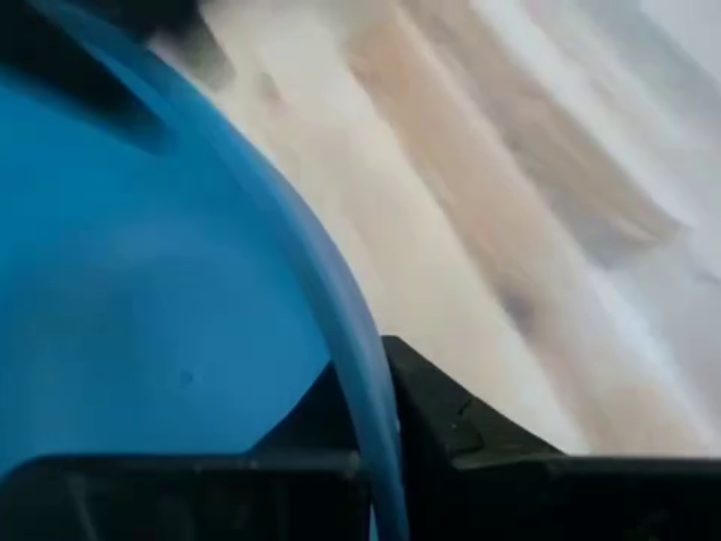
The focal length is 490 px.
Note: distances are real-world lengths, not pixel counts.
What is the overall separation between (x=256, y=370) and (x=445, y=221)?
0.143 meters

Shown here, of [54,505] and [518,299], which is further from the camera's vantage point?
[518,299]

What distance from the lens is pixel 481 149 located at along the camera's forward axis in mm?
244

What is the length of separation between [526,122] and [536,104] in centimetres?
1.0

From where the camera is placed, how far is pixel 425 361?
0.296 feet

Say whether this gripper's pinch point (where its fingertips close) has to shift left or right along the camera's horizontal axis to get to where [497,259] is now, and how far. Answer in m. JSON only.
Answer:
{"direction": "right", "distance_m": 0.060}

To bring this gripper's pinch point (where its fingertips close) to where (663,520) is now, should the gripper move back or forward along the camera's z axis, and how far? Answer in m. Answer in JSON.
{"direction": "back", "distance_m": 0.073}

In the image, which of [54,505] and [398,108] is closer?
[54,505]

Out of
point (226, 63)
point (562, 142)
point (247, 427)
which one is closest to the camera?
point (247, 427)

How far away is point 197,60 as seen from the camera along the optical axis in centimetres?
30.2

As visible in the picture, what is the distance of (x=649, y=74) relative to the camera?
230 millimetres

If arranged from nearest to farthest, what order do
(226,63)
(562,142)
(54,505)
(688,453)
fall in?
1. (54,505)
2. (688,453)
3. (562,142)
4. (226,63)

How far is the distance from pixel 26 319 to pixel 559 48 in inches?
10.07

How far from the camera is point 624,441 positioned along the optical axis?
0.673 feet

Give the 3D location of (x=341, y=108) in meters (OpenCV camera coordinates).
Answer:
(-0.011, -0.089, 0.268)

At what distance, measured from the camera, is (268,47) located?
0.289 m

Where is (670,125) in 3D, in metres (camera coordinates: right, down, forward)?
(0.137, -0.064, 0.223)

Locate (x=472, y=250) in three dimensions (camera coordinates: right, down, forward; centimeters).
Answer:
(5.3, -1.0, 23.6)

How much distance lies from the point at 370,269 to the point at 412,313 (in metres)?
0.031

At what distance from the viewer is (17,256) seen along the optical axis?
14.2cm

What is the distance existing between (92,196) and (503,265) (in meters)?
0.174

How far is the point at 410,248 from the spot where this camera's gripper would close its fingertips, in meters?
0.139

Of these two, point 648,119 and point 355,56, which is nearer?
point 648,119

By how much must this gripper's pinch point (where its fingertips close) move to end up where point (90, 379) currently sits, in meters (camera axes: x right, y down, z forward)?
(-0.086, 0.014, 0.032)

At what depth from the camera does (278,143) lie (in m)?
0.275

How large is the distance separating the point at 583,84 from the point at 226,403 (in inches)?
8.53

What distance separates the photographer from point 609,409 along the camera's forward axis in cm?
20.9
